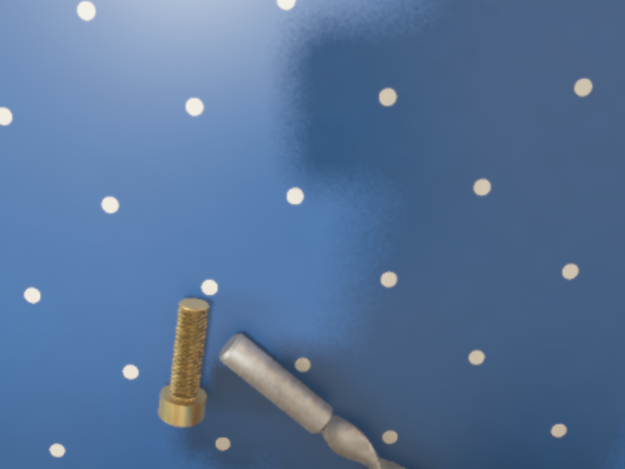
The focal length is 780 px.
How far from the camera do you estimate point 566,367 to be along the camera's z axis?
0.701ft

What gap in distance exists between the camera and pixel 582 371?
214 mm

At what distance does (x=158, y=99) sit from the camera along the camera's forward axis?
0.621 ft

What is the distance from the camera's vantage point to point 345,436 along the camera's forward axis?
8.30 inches

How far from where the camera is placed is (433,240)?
20.2cm

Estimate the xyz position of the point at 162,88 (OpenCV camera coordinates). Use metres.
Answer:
(-0.036, -0.036, 0.189)

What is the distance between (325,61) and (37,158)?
0.247 ft

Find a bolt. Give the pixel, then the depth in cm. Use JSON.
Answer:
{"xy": [186, 368], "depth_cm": 20.0}

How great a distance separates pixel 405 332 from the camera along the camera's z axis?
0.209m

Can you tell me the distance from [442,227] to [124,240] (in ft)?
0.270

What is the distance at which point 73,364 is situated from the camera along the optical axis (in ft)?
0.685

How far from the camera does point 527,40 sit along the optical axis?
0.189m

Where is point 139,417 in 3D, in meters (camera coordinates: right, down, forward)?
(-0.049, 0.051, 0.214)

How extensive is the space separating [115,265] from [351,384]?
0.072 meters

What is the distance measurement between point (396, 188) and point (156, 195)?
0.061 metres
